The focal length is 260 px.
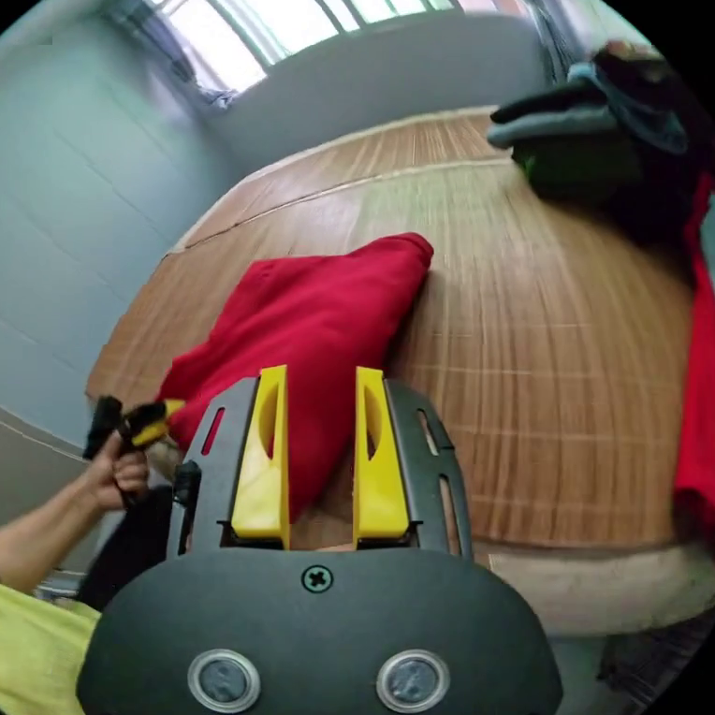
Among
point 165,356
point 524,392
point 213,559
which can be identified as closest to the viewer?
point 213,559

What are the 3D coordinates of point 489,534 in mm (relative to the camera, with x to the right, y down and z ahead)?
(126, 155, 189)

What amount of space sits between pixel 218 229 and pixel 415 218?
88.8 centimetres

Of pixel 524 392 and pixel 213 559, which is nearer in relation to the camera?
pixel 213 559

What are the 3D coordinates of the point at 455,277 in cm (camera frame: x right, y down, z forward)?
(14.7, -11.9, 37.2)

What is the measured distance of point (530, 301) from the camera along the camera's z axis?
307 mm

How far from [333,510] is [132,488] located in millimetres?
284

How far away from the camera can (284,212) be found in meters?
0.750

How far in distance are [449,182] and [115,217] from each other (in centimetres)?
193.3

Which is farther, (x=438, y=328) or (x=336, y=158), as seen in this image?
(x=336, y=158)

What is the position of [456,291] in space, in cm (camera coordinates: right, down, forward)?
(14.1, -9.4, 35.8)

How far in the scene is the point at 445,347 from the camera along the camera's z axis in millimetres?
316

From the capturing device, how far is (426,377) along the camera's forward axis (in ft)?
0.997

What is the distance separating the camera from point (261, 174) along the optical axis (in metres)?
1.288

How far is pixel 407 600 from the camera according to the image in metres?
0.038

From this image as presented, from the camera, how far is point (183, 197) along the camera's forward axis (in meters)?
1.576

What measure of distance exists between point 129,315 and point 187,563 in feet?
4.420

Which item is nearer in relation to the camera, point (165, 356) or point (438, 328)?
point (438, 328)

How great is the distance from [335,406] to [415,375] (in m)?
0.111

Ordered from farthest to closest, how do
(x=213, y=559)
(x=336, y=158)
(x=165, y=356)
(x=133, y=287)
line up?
(x=133, y=287) > (x=336, y=158) > (x=165, y=356) > (x=213, y=559)

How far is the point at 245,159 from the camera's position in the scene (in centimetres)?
192.3

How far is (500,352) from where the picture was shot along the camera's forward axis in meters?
0.287

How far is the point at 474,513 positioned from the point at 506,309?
0.807ft
